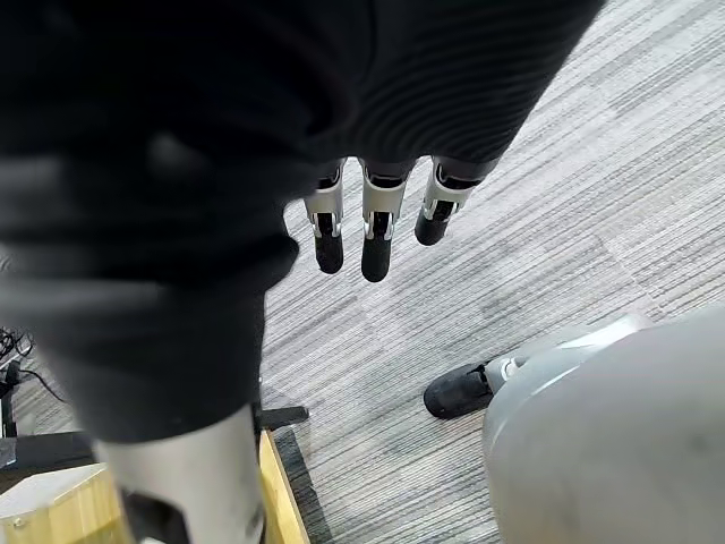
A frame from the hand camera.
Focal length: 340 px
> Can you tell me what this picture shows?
A close-up from a robot's wrist shows a dark palm and jointed fingers with black tips above a grey streaked floor, with something yellowish in the lower left corner.
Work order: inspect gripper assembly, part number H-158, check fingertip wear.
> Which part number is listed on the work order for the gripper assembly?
The part number listed is H-158.
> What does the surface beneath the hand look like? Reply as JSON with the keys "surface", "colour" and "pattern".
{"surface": "floor", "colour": "grey", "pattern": "streaked lines"}
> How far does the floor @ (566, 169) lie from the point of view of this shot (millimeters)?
Around 542 mm
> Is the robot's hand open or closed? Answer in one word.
Open
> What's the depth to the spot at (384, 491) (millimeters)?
Around 536 mm
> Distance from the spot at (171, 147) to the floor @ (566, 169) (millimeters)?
Around 641 mm
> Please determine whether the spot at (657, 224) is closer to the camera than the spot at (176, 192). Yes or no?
No
